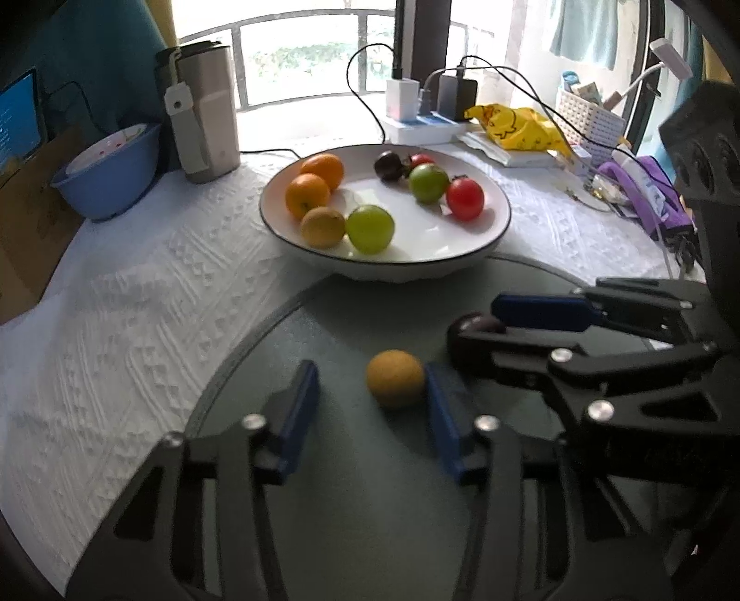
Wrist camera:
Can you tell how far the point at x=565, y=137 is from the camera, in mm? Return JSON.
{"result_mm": 250}
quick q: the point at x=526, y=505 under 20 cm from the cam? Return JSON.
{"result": true}
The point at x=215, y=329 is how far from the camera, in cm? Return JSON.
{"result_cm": 14.6}
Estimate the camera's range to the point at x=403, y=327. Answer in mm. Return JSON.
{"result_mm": 149}
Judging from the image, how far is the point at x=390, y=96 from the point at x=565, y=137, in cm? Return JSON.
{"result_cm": 23.5}
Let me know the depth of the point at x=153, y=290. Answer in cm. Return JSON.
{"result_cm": 16.2}
